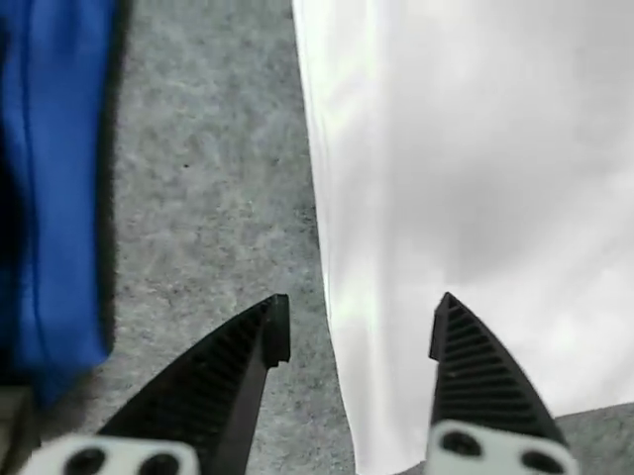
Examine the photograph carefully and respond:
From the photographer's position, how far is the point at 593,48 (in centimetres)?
11.4

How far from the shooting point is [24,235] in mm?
122

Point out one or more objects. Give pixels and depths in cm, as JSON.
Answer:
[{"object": "blue garment", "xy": [51, 179], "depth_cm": 11.6}]

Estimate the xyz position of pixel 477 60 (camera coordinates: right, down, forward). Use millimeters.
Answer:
(44, -44, 115)

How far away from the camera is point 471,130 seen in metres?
0.122

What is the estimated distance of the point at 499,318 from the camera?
0.496 feet

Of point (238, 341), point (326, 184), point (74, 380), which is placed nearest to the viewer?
point (238, 341)

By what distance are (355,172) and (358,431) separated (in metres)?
0.106

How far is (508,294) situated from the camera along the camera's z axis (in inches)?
5.78

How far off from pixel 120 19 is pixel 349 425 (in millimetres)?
154

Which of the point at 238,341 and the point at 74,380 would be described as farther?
the point at 74,380

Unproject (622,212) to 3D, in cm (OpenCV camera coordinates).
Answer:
(9.4, -0.6, 13.4)

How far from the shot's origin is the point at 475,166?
0.417 ft

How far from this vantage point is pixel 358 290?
145mm

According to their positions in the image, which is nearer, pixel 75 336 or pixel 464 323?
pixel 464 323

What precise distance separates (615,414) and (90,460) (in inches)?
7.46

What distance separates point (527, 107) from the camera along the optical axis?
0.120 m
